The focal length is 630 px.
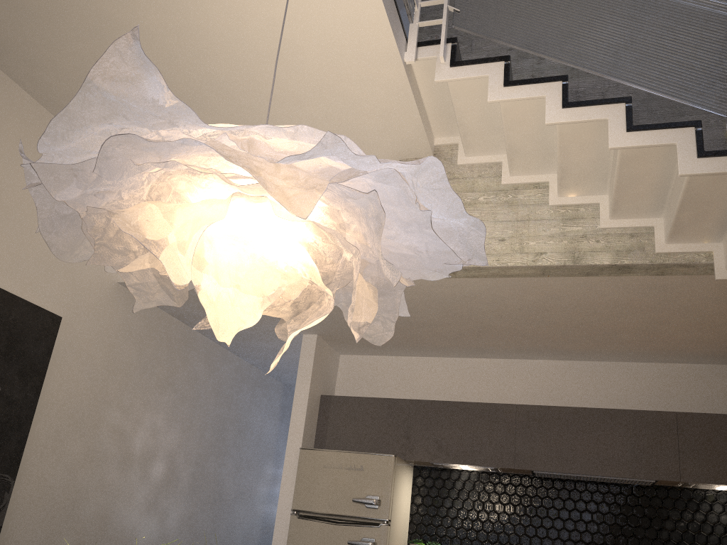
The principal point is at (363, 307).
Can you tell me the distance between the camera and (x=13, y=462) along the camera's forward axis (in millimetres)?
3970

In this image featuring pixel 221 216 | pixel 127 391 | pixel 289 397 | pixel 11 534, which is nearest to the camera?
pixel 221 216

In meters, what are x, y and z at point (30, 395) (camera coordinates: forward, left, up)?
(4.09, 2.17, -0.58)

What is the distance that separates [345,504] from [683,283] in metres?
2.92

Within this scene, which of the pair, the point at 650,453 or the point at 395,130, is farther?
the point at 650,453

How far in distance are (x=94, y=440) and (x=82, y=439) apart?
0.13m

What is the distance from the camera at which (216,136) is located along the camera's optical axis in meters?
1.52

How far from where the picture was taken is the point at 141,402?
5.22m

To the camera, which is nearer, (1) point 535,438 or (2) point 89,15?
(2) point 89,15

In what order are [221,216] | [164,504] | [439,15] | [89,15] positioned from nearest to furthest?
[221,216] → [89,15] → [439,15] → [164,504]

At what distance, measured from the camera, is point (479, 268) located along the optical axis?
12.9 feet

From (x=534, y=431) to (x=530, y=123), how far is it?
262cm

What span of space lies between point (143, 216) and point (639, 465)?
4.51m

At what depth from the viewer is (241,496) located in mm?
6820

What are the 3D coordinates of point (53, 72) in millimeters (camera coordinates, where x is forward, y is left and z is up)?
(3870, 1908, 1448)

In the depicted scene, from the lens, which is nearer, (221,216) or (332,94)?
(221,216)

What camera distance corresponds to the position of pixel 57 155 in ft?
4.68

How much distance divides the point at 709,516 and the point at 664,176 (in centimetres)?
299

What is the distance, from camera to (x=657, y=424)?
486 cm

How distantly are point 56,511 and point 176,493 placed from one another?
4.71ft

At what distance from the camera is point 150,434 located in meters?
5.33

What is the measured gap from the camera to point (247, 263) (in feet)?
4.55

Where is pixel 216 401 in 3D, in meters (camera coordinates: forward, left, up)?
(6.35, 1.48, -0.95)
